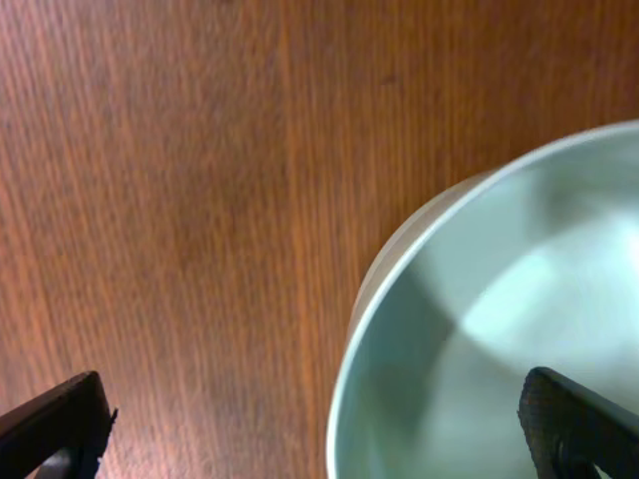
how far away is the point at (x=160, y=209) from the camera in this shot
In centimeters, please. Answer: From where the picture was taken, the point at (x=160, y=209) is about 11.8 centimeters away.
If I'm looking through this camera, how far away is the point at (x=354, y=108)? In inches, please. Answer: The point at (x=354, y=108) is at a depth of 4.6 inches.
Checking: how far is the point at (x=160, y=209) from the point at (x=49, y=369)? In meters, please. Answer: The segment joining the point at (x=160, y=209) and the point at (x=49, y=369) has a length of 0.058 meters.
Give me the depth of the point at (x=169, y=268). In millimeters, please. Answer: Seen from the camera, the point at (x=169, y=268) lies at a depth of 122 millimeters.
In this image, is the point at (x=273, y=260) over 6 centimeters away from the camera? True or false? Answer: true
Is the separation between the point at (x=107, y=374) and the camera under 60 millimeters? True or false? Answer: false
